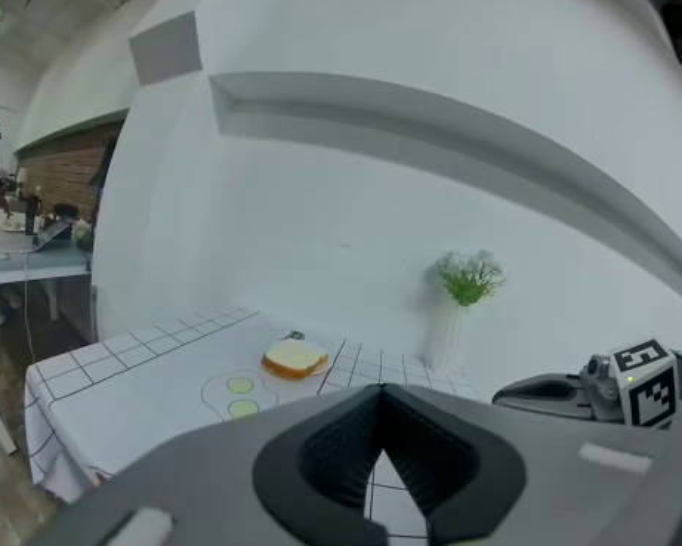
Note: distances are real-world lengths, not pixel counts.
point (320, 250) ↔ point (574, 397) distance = 673 mm.
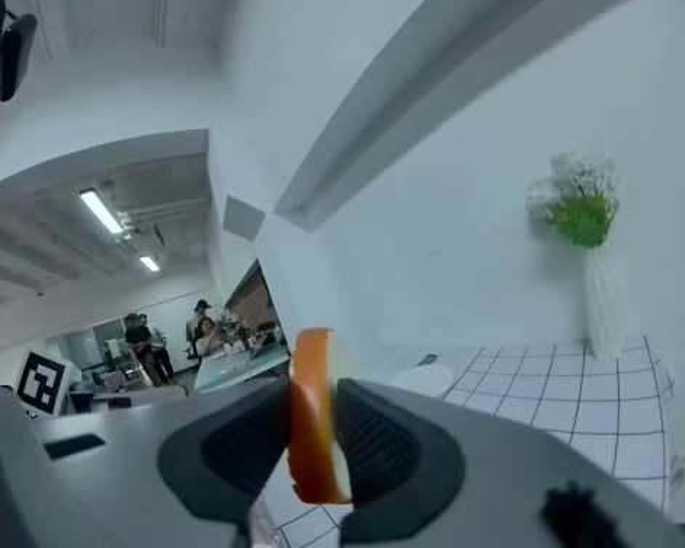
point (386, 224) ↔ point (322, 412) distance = 673 mm.
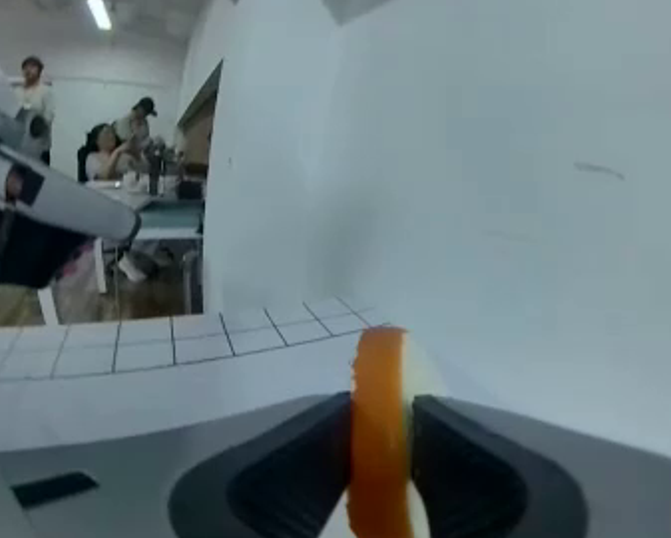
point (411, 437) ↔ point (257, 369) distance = 279 mm.
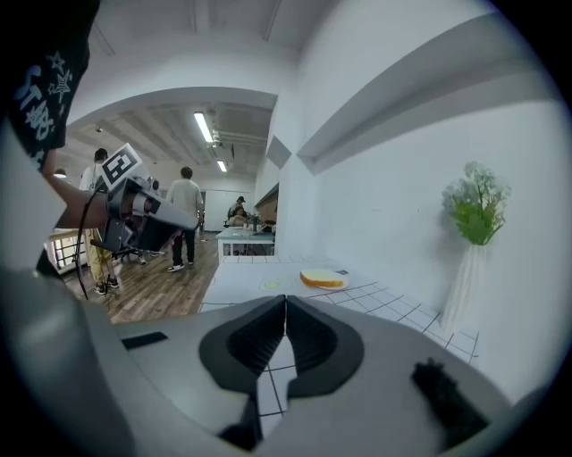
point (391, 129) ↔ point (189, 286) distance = 2292 mm.
